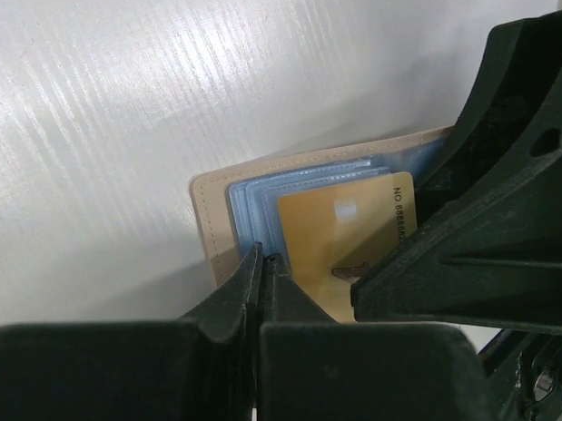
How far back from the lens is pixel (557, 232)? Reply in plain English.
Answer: Looking through the camera, pixel (557, 232) is about 11.3 centimetres away.
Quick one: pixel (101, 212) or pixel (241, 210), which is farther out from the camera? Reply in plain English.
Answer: Of pixel (241, 210) and pixel (101, 212), the one sitting further away is pixel (241, 210).
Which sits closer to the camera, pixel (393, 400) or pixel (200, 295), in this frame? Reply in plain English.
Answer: Checking pixel (393, 400) against pixel (200, 295), the one with less depth is pixel (393, 400).
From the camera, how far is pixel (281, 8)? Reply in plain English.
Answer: Measured from the camera, pixel (281, 8) is 14.7 centimetres away.
